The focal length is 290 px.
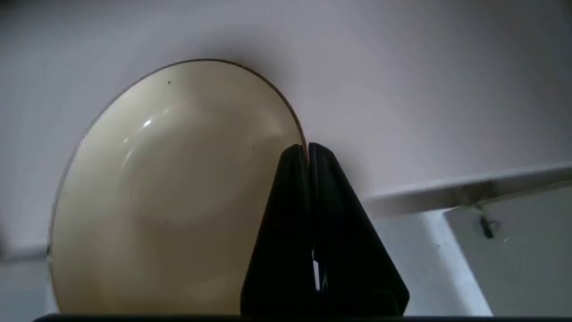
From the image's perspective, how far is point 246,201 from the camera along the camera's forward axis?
0.183 metres

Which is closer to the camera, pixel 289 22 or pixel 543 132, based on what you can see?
pixel 543 132

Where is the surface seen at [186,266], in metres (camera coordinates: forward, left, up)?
(0.177, 0.061, -0.065)

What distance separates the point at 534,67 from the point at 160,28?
27.5cm

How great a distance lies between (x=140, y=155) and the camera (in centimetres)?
19.8

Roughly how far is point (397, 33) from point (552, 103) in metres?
0.098

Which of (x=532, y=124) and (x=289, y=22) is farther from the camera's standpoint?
(x=289, y=22)

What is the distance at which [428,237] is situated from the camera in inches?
21.53

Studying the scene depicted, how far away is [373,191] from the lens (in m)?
0.173

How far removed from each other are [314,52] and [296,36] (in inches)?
0.76

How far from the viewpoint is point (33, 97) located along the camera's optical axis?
0.260m

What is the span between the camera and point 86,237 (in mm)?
177

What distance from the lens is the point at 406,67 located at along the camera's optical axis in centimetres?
18.7

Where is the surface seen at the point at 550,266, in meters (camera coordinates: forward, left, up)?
(0.227, -0.208, -0.083)

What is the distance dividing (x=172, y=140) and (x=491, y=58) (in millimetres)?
210

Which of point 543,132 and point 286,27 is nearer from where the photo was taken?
point 543,132

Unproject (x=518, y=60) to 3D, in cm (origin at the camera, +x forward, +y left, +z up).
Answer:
(17.2, -14.0, 6.0)

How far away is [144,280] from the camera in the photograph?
6.83 inches

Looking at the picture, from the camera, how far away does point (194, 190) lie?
0.191 metres

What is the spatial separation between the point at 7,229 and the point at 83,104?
11.4cm

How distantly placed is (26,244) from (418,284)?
1.858 feet
